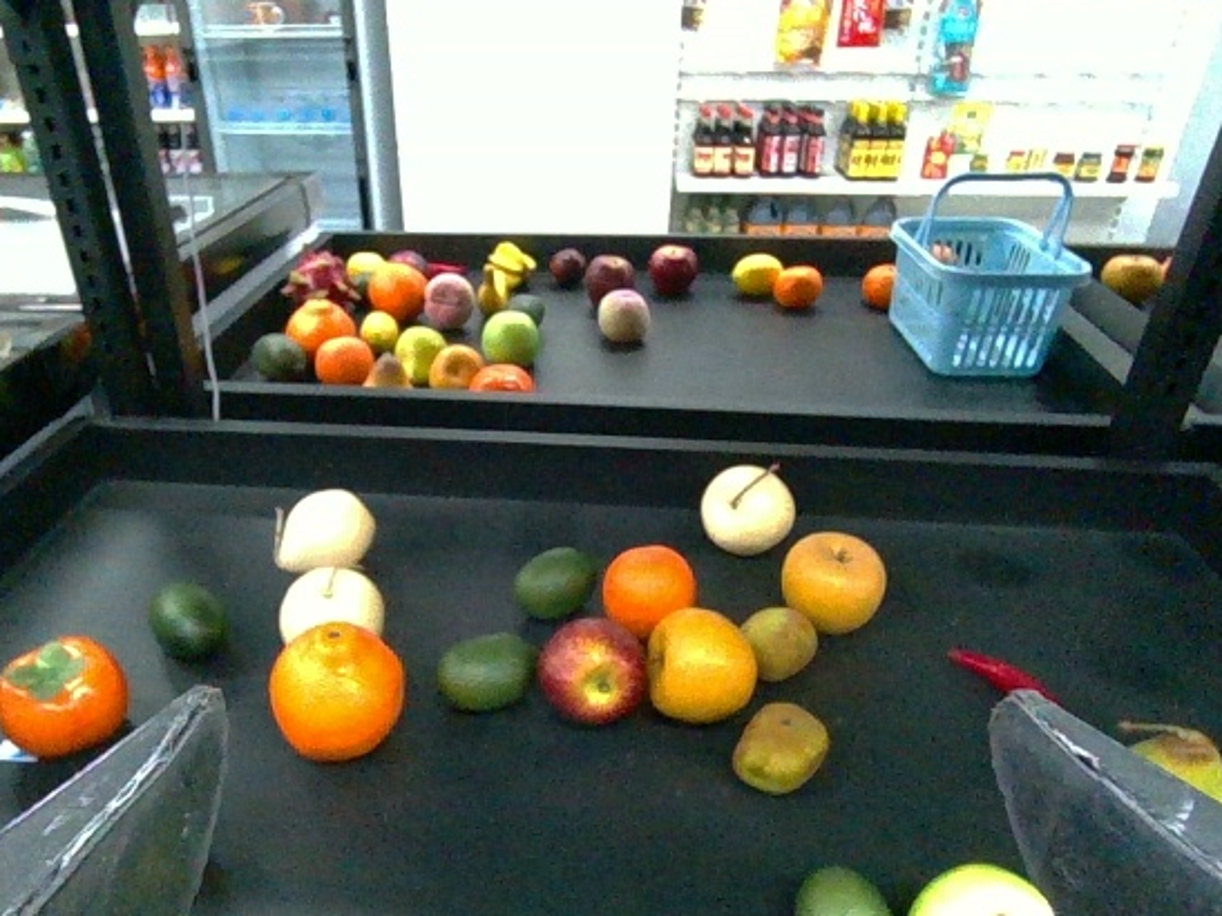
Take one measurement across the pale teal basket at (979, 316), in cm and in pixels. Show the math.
Actual size ≈ 27.4 cm
Opposite edges: (896, 274), (1089, 274)
Apparent size = 1089 - 896 = 193 px
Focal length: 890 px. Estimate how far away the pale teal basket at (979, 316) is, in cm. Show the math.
Distance = focal length * actual size / apparent size = 890 * 27.4 / 193 = 126.4 cm
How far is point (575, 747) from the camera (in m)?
0.667
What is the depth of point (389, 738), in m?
0.677
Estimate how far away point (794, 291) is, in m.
1.566
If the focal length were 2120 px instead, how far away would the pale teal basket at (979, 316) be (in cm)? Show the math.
Distance = focal length * actual size / apparent size = 2120 * 27.4 / 193 = 301.0 cm
